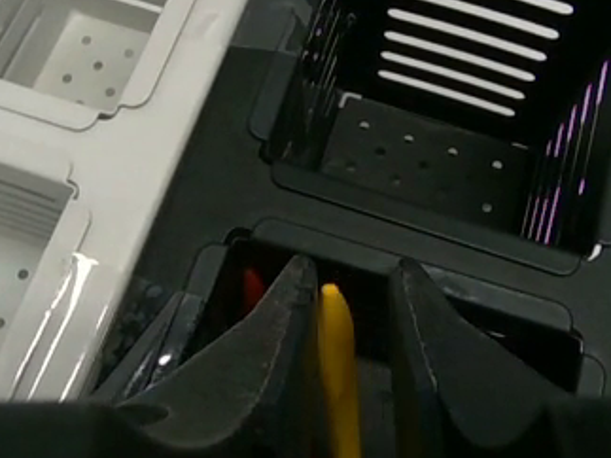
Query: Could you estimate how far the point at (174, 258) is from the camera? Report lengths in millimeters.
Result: Roughly 153 millimeters.
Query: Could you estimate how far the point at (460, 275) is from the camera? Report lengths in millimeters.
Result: Roughly 152 millimeters.
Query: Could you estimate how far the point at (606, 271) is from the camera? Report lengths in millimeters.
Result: Roughly 153 millimeters.
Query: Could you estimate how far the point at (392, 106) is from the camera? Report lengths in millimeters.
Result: Roughly 277 millimeters.
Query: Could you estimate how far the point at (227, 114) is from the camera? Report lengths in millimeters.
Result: Roughly 163 millimeters.
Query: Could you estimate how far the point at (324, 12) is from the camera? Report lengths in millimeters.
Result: Roughly 179 millimeters.
